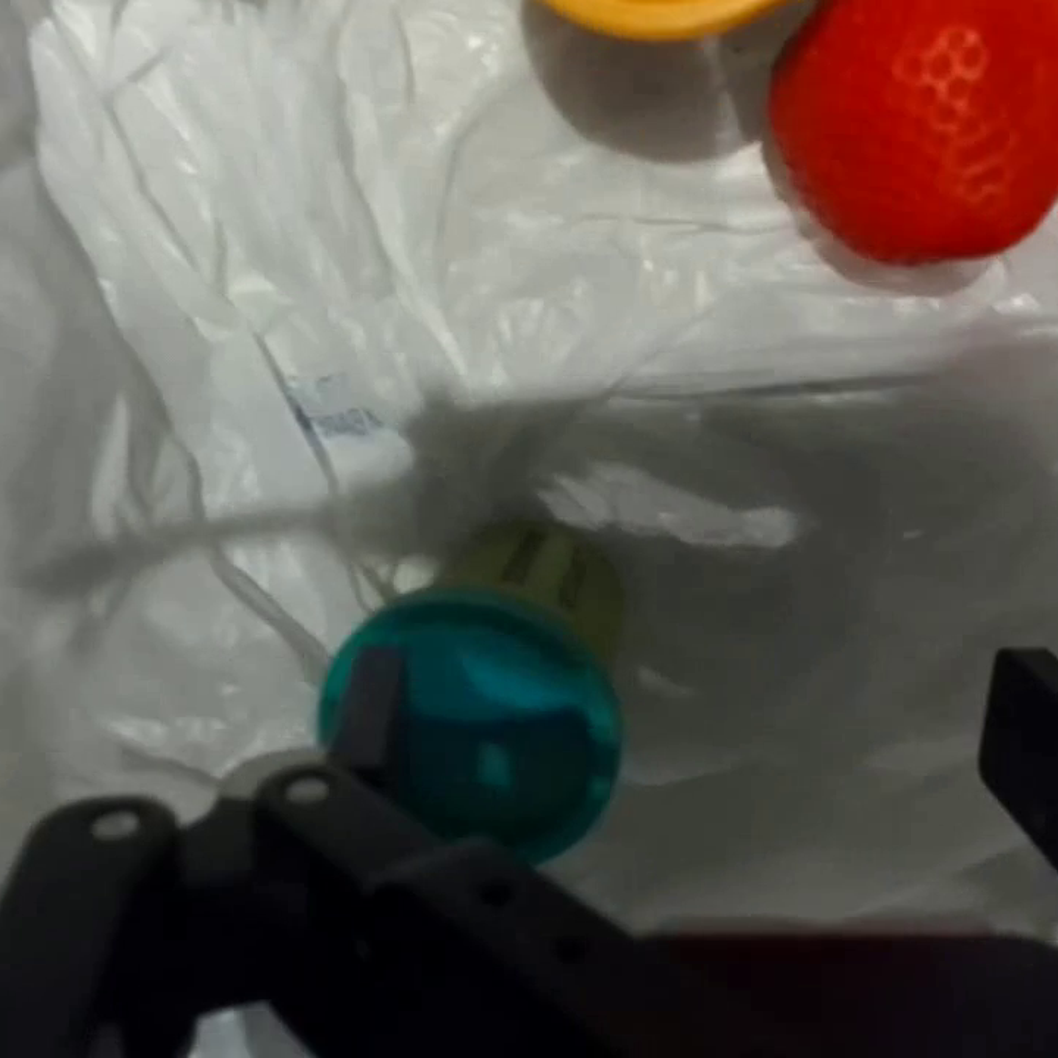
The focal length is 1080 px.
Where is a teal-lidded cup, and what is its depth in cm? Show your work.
Pixel: (509, 739)
Opposite edges: (400, 598), (618, 773)
Size in pixels = √((618 - 400)² + (773 - 598)²) = 280 px
Physical size ≈ 4.5 cm
Depth = focal length · physical size / size in pixels = 1080 · 4.5 / 280 = 17.4 cm
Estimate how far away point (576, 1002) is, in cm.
7.8
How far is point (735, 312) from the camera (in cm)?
19.3
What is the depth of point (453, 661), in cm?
17.3
